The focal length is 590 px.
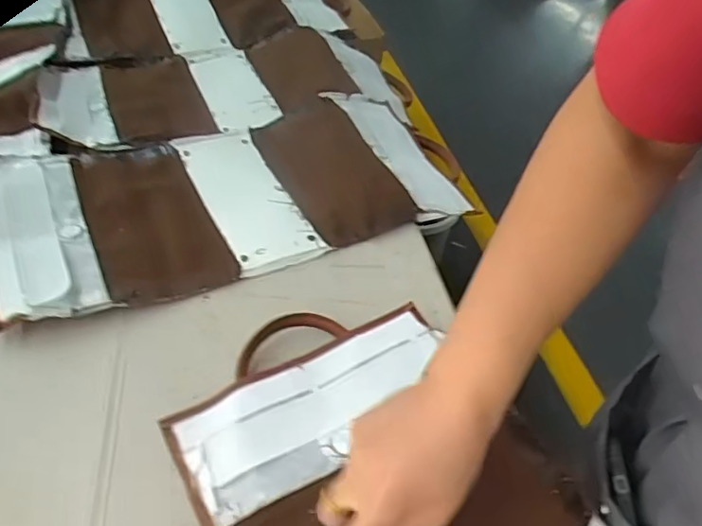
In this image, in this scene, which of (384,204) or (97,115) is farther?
(97,115)

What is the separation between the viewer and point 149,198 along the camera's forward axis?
2.012ft

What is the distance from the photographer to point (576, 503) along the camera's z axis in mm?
417

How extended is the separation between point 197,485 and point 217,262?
23.6 centimetres

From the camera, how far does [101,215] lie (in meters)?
0.60

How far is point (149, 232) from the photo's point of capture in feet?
1.93

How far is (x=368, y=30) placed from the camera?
167.6 cm

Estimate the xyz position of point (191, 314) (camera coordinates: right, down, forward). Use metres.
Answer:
(-0.142, 0.046, 0.531)

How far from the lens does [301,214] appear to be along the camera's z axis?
64.5cm

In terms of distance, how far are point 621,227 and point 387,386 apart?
222 mm

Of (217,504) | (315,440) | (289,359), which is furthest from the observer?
(289,359)

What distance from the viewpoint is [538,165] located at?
1.161 feet

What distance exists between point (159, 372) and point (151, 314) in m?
0.07

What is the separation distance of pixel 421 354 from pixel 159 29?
767 mm

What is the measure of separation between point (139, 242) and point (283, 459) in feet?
0.90

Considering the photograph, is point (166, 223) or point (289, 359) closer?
point (289, 359)

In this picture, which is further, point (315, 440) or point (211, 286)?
point (211, 286)

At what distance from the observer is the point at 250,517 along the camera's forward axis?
390 mm

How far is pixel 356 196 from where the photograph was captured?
2.166ft

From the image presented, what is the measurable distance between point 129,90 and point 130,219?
0.29 metres

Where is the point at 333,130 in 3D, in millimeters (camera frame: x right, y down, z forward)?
(-21, -166, 741)

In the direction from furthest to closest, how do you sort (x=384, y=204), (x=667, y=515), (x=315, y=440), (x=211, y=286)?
(x=384, y=204)
(x=211, y=286)
(x=315, y=440)
(x=667, y=515)

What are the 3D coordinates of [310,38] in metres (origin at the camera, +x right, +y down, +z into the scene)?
(-0.063, -0.350, 0.924)
